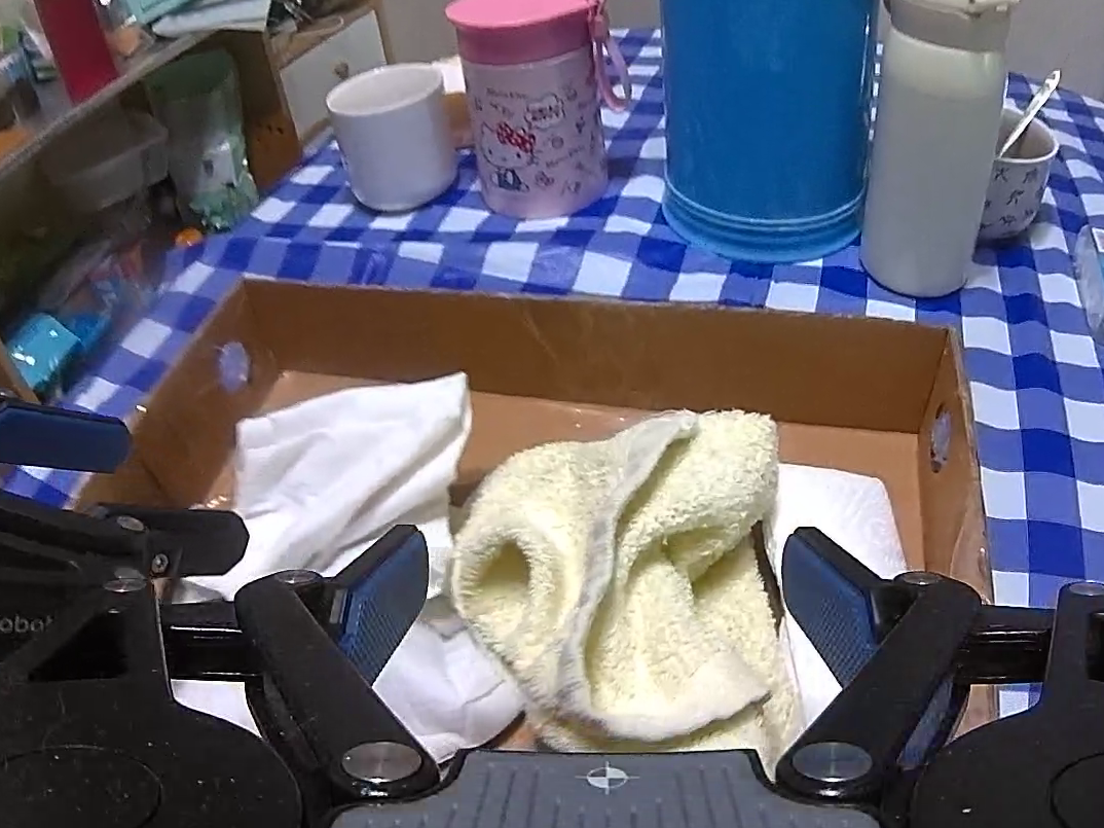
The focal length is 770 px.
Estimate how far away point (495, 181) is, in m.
0.486
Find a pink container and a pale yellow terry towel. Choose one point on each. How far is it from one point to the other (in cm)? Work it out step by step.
Pink container: at (536, 45), depth ≈ 41.9 cm
Pale yellow terry towel: at (604, 566), depth ≈ 19.7 cm
Gap in the image plane ≈ 23.8 cm
Depth gap = 41.9 − 19.7 = 22.2 cm
Straight-line distance = √(gap in the image plane² + depth gap²) = √(23.8² + 22.2²) = 32.5 cm
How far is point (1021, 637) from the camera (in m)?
0.079
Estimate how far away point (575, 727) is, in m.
0.189
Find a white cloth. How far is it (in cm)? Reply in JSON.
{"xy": [330, 472], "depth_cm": 27.5}
